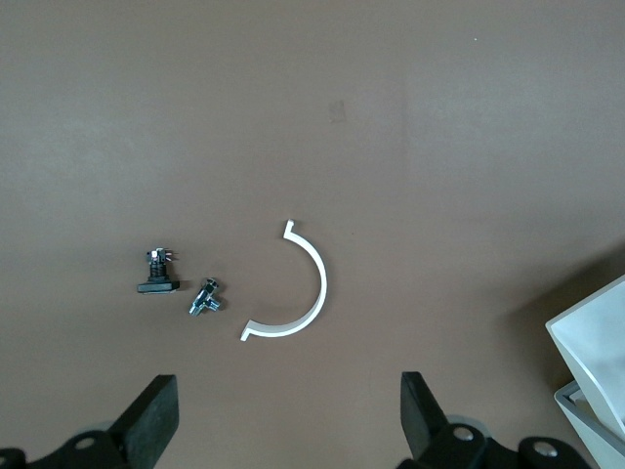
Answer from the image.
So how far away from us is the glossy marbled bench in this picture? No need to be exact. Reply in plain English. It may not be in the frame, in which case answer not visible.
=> not visible
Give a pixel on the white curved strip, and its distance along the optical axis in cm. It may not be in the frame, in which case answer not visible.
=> (x=323, y=284), 56 centimeters
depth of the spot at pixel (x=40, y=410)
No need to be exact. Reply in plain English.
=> The camera depth at the spot at pixel (x=40, y=410) is 60 centimeters.
